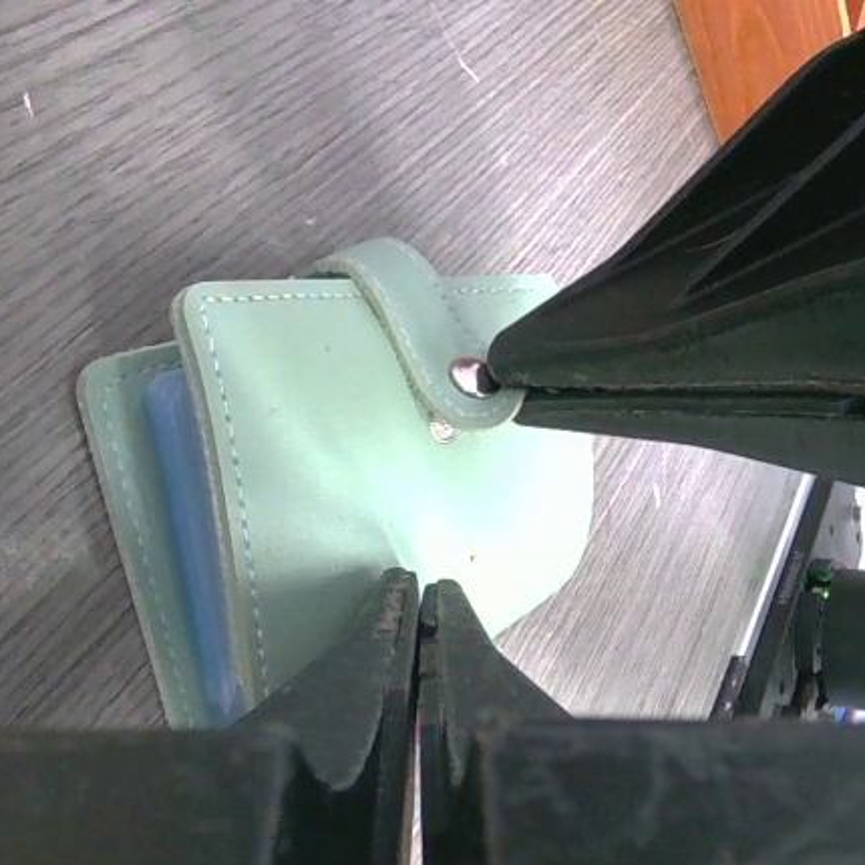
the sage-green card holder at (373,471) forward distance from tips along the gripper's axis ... 0.01 m
